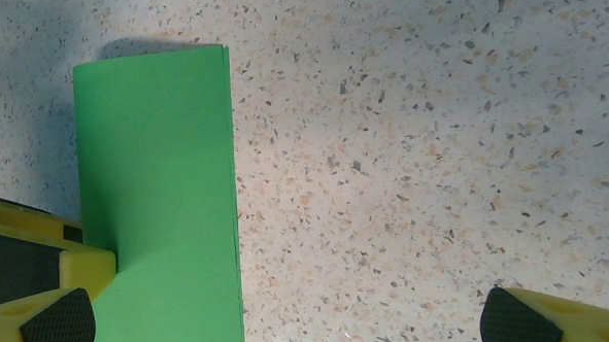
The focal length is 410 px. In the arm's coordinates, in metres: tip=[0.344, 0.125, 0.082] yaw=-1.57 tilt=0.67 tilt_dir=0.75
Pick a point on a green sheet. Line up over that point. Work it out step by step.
Green sheet: pixel (151, 113)
Going straight down, the gripper lands at: (375, 249)
Gap right in the picture ~ -0.113 m
Gap up in the picture ~ 0.060 m
Picture right, in the arm's axes = (cos(yaw), sin(yaw)) = (cos(-1.57), sin(-1.57)) = (0.001, -1.000)
Picture up, in the arm's axes = (-sin(yaw), cos(yaw)) = (1.000, 0.001)
Move = gap right * picture right + gap up * picture up = -0.113 * (0.001, -1.000) + 0.060 * (1.000, 0.001) = (0.060, 0.113) m
Target = tip + move = (0.344, 0.125) + (0.060, 0.113) = (0.404, 0.238) m
Length of the move = sqrt(0.060**2 + 0.113**2) = 0.128 m
Already lined up (within 0.02 m)? 0.128 >= 0.02, so no
